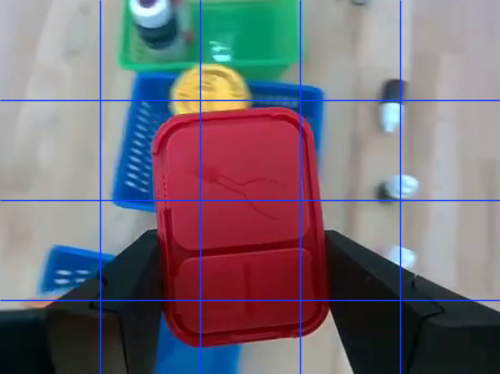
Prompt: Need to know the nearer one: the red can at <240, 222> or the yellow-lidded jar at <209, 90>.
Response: red can

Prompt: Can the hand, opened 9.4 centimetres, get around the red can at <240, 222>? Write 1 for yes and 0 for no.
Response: 1

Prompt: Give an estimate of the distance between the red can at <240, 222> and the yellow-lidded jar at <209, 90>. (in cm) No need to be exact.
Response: 15

